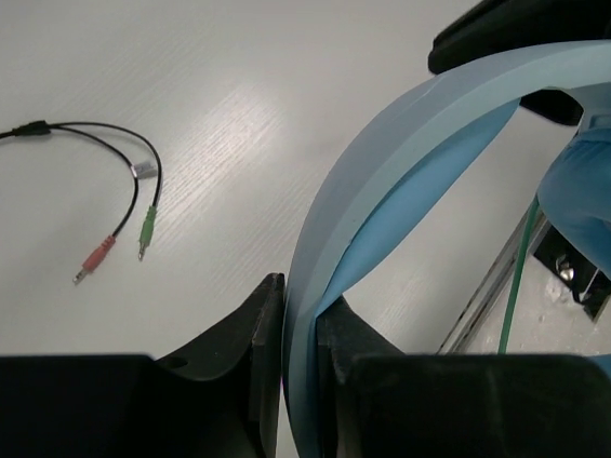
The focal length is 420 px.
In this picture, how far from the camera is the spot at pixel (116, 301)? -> 0.362m
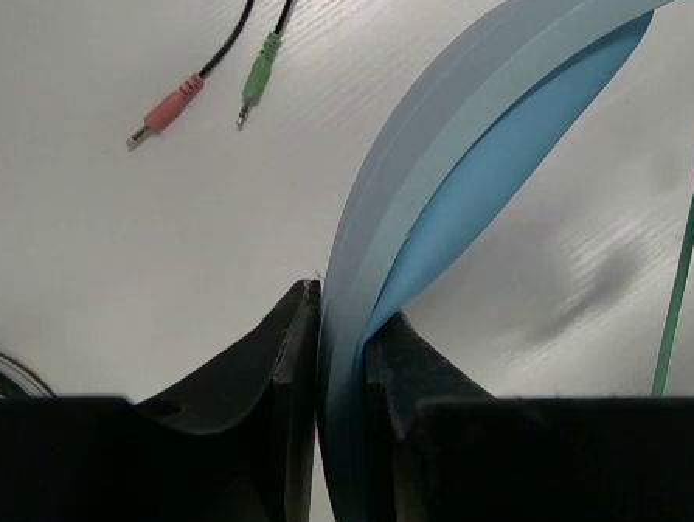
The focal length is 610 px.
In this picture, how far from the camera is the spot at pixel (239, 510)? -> 0.061m
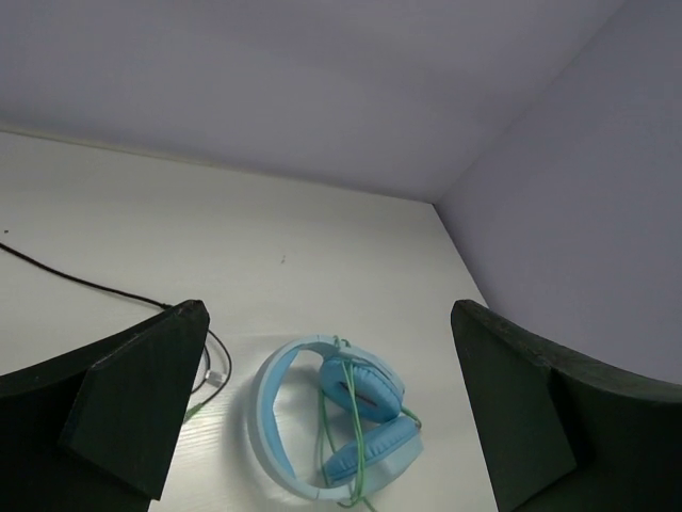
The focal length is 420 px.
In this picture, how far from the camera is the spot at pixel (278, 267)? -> 0.645m
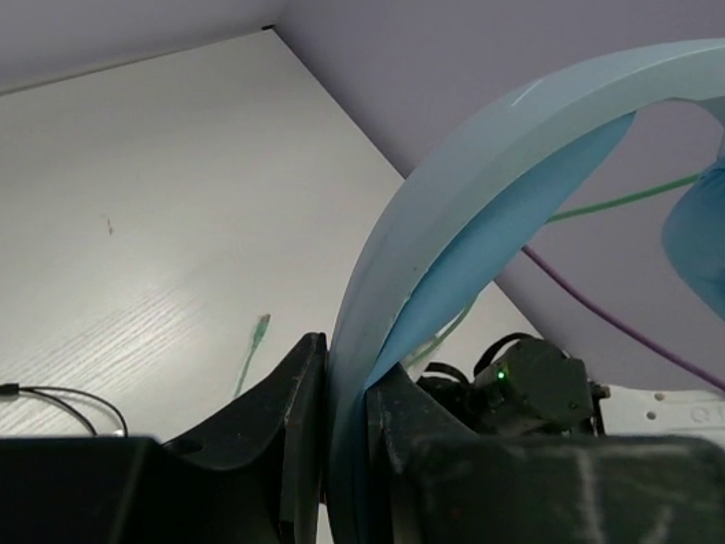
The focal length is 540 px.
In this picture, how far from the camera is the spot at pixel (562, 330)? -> 0.874m
